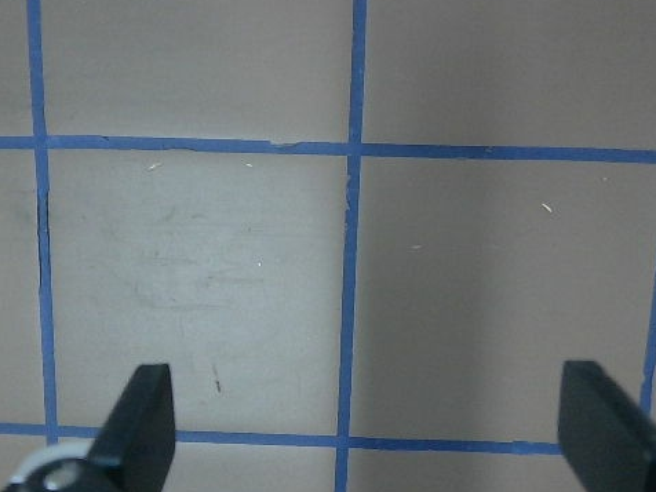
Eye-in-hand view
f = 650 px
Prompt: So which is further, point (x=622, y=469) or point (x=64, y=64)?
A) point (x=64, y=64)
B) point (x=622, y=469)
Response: A)

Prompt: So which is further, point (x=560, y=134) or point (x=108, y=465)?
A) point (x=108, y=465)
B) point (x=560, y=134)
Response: B)

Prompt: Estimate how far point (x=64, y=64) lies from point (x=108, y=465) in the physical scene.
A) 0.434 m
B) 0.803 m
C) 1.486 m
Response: A)

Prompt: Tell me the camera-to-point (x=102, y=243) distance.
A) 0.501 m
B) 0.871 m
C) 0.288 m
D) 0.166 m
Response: A)

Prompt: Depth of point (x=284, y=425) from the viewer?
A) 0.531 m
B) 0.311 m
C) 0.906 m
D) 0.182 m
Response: A)

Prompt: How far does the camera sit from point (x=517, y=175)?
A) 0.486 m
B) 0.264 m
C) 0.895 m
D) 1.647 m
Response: A)

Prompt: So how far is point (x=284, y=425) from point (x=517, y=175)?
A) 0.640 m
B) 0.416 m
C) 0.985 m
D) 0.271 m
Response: D)

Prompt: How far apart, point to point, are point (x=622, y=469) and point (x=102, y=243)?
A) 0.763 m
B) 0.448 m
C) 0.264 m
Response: B)

